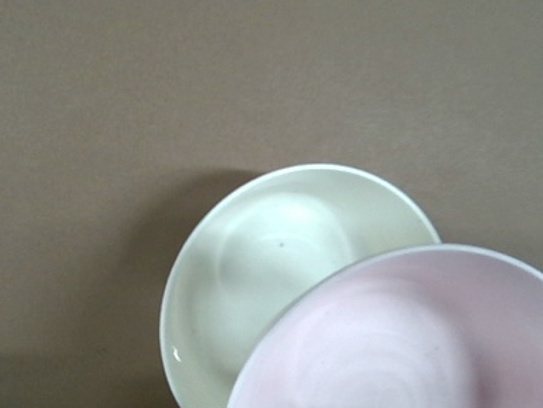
Input: What is the distance between the spot at 488,189 and the spot at 468,144, measured point to point in cm? Answer in a sentence.
Output: It's about 2.5cm.
Input: What's the distance to the spot at 343,219 from the camera position in cm? Answer in a sentence.
Output: That's 23.5cm.
Input: How far does the spot at 488,189 lie from the point of view of this shot in cm? Tell me briefly.
Output: 27.0cm from the camera.
Input: If I'm looking through this camera, how far away is the spot at 475,31 in cm? Tell me briefly.
Output: About 26.3cm.
Input: Give the 3D distance separating the spot at 285,103 and the spot at 343,219. Use cm. Tell me briefly.
Output: About 5.5cm apart.
Input: How far is the spot at 400,344 away from the spot at 475,31 in cm? Tell me briefly.
Output: Somewhere around 16.1cm.
